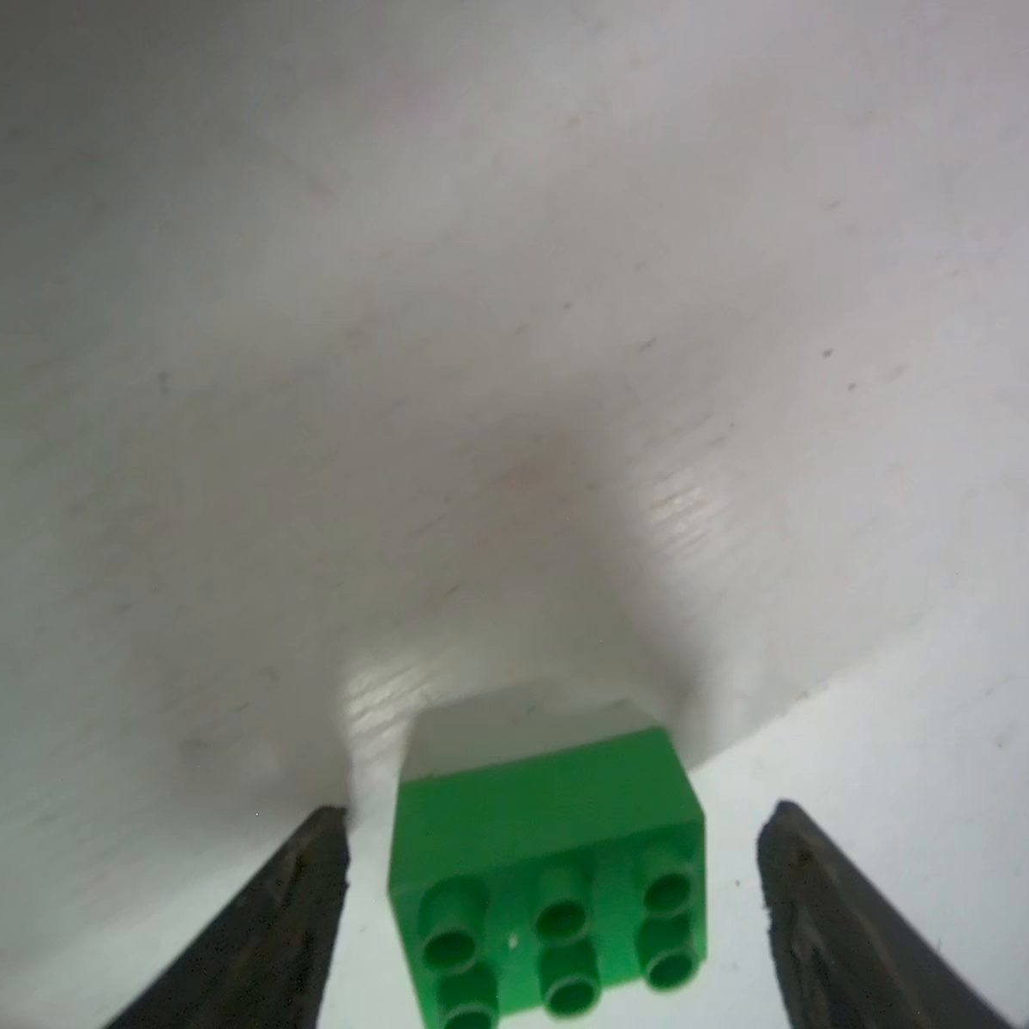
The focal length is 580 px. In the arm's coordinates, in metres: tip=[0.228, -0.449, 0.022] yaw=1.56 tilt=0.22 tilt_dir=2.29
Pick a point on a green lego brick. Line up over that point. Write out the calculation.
Green lego brick: pixel (550, 859)
Spot straight below the gripper: (562, 833)
Error right in the picture: about -0.003 m
Error up in the picture: about 0.006 m (measured parallel to the ground, though from here the point appears below the landing spot)
Picture right, in the arm's axes = (cos(yaw), sin(yaw)) = (cos(1.56), sin(1.56)) = (0.011, 1.000)
Picture up, in the arm's axes = (-sin(yaw), cos(yaw)) = (-1.000, 0.011)
Move = error right * picture right + error up * picture up = -0.003 * (0.011, 1.000) + 0.006 * (-1.000, 0.011) = (-0.006, -0.003) m
New position = tip + move = (0.228, -0.449) + (-0.006, -0.003) = (0.222, -0.452) m
Length of the move = sqrt((-0.006)^2 + (-0.003)^2) = 0.007 m
Lined up before moving (within 0.02 m)? 0.007 < 0.02, so yes
